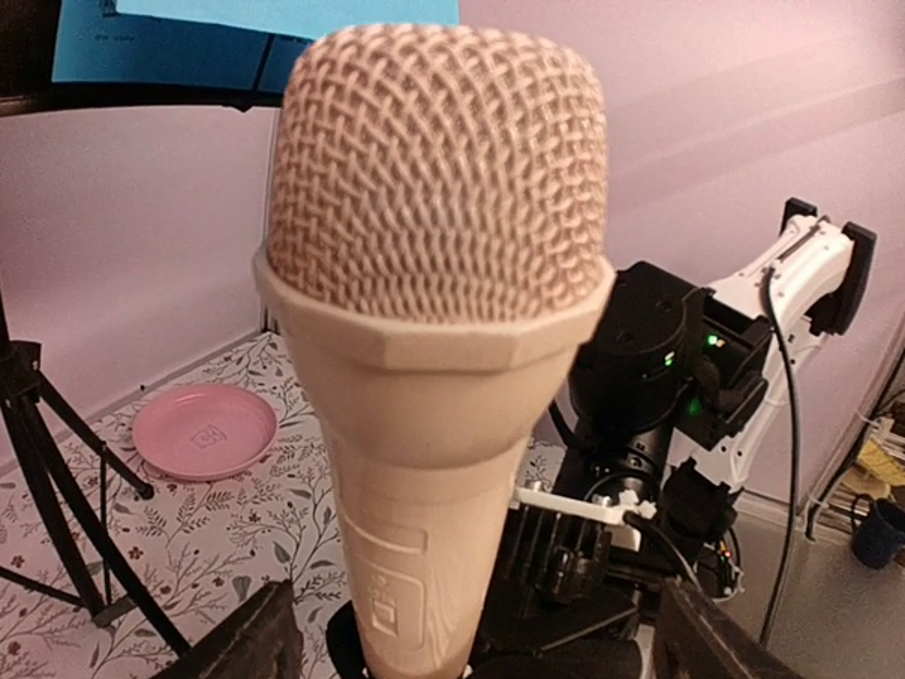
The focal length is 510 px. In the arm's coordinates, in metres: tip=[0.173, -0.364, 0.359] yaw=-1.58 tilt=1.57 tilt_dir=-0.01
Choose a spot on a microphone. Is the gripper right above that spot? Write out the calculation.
Microphone: pixel (435, 273)
Spot straight below the gripper: (476, 612)
Gap right in the image ≈ -0.020 m
Gap up in the image ≈ -0.016 m (measured parallel to the ground, though from here the point appears above the landing spot)
Image right, in the arm's axes = (cos(yaw), sin(yaw)) = (cos(-1.58), sin(-1.58)) = (-0.009, -1.000)
Image up, in the arm's axes = (-sin(yaw), cos(yaw)) = (1.000, -0.009)
Move = gap right · image right + gap up · image up = -0.020 · (-0.009, -1.000) + (-0.016) · (1.000, -0.009) = (-0.016, 0.020) m
New position = tip + move = (0.173, -0.364) + (-0.016, 0.020) = (0.157, -0.344) m
Length of the move = √((-0.016)² + 0.020²) = 0.026 m
Lined up (within 0.02 m)? 0.026 ≥ 0.02, so no
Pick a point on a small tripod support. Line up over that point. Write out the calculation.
Small tripod support: pixel (32, 381)
Spot straight below the gripper: (476, 612)
Gap right in the image ≈ -0.247 m
Gap up in the image ≈ 0.129 m
Image right, in the arm's axes = (cos(yaw), sin(yaw)) = (cos(-1.58), sin(-1.58)) = (-0.009, -1.000)
Image up, in the arm's axes = (-sin(yaw), cos(yaw)) = (1.000, -0.009)
Move = gap right · image right + gap up · image up = -0.247 · (-0.009, -1.000) + 0.129 · (1.000, -0.009) = (0.131, 0.246) m
New position = tip + move = (0.173, -0.364) + (0.131, 0.246) = (0.304, -0.118) m
Length of the move = √(0.131² + 0.246²) = 0.279 m
Lined up before the move (within 0.02 m)? 0.279 ≥ 0.02, so no
